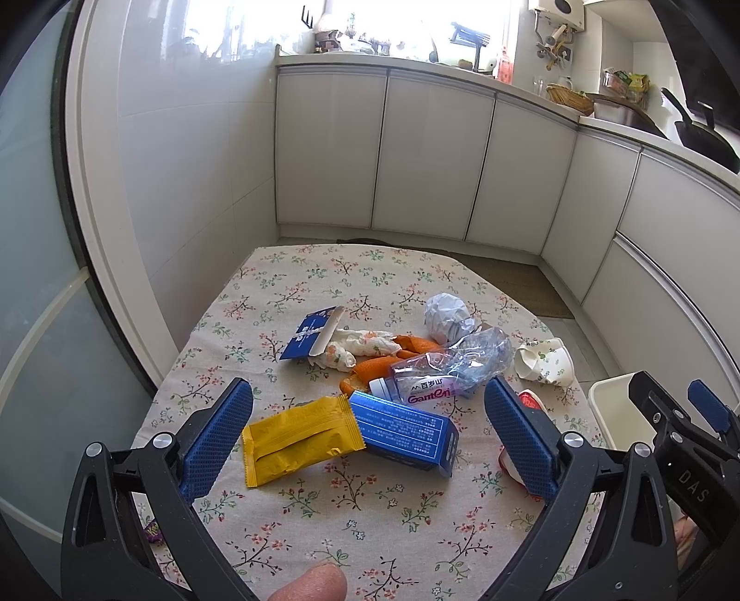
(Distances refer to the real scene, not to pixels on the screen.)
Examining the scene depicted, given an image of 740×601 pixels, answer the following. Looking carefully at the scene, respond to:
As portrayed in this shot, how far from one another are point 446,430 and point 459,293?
0.311 metres

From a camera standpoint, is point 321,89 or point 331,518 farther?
point 321,89

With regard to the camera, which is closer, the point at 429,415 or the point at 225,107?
the point at 429,415

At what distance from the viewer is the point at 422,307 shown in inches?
18.56

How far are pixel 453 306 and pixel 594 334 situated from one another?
822 mm

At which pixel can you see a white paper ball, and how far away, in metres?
(446, 317), 0.385 metres

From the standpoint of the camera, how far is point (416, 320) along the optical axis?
1.480 ft

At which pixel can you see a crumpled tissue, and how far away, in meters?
(361, 349), 0.370 meters

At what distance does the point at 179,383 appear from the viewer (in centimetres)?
30.2

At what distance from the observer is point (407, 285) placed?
51.5cm

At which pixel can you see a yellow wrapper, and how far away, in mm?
(298, 439), 243 mm

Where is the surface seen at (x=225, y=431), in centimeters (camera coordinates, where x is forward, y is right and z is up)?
(8.3, -5.1, -4.5)

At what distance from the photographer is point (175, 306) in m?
0.509

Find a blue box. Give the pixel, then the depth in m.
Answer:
[404, 429], 0.259 m

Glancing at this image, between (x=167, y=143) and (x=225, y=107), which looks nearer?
(x=167, y=143)

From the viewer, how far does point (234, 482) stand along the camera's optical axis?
223mm

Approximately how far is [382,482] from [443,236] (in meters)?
1.058

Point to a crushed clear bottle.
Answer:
(448, 370)

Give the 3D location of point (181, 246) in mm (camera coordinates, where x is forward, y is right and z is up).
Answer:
(511, -406, 120)

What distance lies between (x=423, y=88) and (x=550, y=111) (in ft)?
1.716

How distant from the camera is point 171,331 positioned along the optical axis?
0.499 meters

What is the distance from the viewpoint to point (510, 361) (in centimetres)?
38.4
